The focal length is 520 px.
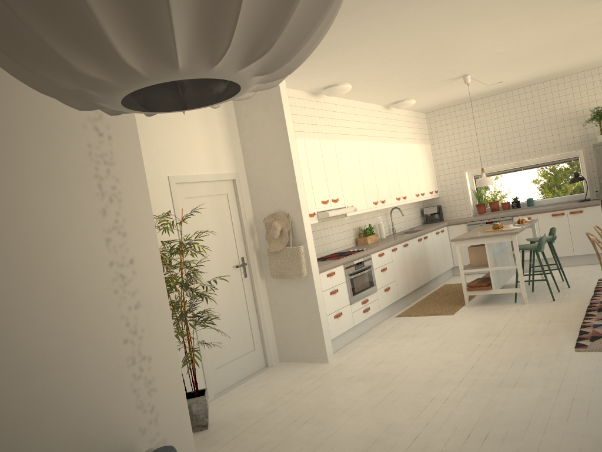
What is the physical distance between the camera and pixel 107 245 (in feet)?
6.48

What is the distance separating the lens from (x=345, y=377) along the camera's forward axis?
4641 millimetres

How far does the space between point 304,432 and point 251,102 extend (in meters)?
3.23

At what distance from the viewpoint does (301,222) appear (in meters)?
5.18

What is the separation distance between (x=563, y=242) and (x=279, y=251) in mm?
4961

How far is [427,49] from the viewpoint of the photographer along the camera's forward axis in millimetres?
5220

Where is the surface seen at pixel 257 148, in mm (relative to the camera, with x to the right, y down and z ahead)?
(-445, -763, 5369)

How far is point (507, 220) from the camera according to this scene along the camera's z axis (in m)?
8.29

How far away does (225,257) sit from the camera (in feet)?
16.8

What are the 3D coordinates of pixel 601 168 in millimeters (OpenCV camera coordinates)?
(4356, -785, 7567)

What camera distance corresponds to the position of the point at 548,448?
286cm

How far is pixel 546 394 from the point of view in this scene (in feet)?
11.6

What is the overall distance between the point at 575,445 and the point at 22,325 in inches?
110

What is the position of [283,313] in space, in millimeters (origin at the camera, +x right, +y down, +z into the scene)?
(-180, 954, 5422)

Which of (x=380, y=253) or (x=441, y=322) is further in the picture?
(x=380, y=253)

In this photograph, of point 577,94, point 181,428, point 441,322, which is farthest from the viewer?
point 577,94

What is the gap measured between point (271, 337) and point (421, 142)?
16.5 ft

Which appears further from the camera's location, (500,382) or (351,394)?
(351,394)

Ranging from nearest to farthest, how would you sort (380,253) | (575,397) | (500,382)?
(575,397)
(500,382)
(380,253)

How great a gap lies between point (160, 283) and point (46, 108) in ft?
2.60

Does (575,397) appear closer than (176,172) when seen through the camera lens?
Yes

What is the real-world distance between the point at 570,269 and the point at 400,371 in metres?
4.45

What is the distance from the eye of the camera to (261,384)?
487cm
